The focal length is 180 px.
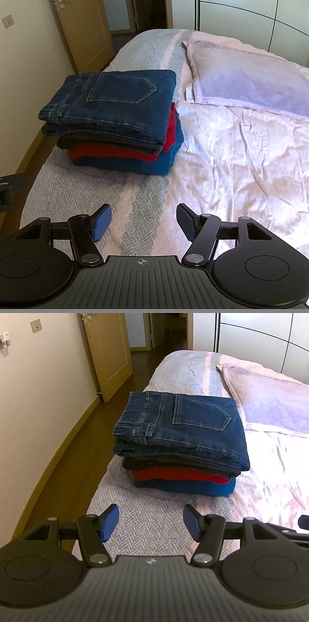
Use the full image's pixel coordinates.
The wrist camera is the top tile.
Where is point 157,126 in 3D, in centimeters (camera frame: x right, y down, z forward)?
(0.6, -5.2, 32.2)

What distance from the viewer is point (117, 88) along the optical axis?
37.0cm

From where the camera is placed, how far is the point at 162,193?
420 mm

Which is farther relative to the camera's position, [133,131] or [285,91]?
[285,91]

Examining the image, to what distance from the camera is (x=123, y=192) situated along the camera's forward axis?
42.2 cm

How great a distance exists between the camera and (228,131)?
1.651 ft

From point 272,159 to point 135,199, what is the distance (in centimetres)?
41.7

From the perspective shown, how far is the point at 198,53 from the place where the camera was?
26.59 inches

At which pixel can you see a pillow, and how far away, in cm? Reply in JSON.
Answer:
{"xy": [254, 81], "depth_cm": 53.8}

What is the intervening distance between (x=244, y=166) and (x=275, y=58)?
731mm

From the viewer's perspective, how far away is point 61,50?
4.312 feet

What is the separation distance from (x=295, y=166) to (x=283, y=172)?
0.237 feet

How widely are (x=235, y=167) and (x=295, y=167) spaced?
23.7cm

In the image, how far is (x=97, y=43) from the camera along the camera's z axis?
1733mm

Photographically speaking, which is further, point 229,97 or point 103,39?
point 103,39

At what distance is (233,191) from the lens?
0.393 meters

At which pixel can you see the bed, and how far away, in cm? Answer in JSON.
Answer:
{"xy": [249, 166], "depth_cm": 43.9}

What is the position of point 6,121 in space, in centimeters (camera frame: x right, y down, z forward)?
(-102.0, -24.9, 90.1)

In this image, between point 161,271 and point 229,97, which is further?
point 229,97
